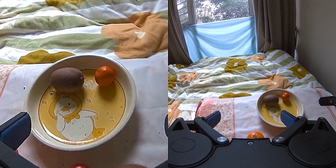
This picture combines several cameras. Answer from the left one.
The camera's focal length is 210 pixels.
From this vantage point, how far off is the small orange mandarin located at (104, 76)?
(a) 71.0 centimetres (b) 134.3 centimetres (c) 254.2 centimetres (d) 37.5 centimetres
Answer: (d)
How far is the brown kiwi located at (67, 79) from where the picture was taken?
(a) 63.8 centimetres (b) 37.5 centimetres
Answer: (b)
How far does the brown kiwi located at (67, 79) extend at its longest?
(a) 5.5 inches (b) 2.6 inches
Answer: (b)
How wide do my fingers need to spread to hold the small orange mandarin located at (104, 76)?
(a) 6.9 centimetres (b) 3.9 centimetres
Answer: (b)
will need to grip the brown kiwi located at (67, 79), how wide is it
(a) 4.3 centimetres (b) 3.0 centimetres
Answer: (a)
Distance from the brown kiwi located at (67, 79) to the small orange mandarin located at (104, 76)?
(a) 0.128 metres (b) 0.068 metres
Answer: (b)
